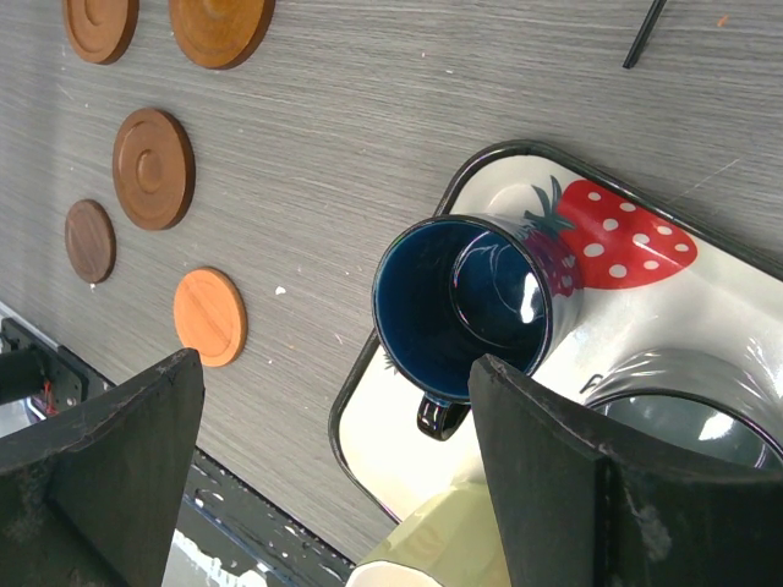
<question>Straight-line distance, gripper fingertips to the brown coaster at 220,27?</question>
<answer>35.7 cm</answer>
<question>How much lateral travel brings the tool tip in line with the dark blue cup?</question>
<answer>Right 8.2 cm</answer>
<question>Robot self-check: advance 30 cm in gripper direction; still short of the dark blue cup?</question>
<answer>No</answer>
